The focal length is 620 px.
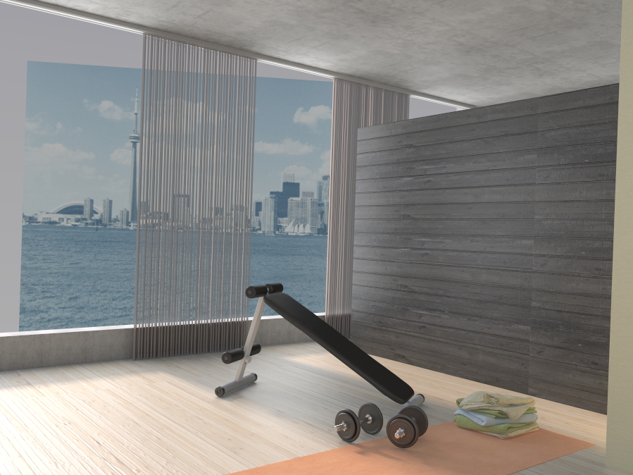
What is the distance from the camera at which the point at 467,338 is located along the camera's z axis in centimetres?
492

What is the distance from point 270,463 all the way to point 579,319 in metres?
2.37

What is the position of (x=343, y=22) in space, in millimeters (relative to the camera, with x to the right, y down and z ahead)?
(209, -1680, 4879)

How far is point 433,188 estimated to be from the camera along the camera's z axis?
5.24m

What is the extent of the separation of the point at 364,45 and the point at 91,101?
3155 centimetres

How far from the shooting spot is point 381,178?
227 inches

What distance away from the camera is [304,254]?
3536 cm

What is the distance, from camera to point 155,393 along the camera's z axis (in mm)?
4205

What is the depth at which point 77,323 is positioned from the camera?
33863 millimetres

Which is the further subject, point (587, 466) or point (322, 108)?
point (322, 108)

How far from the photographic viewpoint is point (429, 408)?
4041 millimetres

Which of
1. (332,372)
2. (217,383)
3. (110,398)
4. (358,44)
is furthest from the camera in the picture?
(358,44)

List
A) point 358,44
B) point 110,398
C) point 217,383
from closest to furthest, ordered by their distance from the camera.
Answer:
point 110,398 → point 217,383 → point 358,44

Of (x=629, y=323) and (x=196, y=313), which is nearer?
(x=629, y=323)

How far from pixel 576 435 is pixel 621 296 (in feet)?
3.22

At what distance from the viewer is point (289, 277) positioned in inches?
1389

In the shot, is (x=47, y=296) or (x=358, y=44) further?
(x=47, y=296)

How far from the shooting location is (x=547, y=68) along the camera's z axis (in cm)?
593

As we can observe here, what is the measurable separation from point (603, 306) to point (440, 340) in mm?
1445

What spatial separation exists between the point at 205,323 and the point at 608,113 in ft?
12.0

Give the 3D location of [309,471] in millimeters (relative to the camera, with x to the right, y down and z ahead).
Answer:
(-32, 1086, 2903)

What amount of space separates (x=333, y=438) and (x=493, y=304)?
1.92 metres

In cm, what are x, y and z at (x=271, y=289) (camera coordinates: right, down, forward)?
(-31, 36, 433)
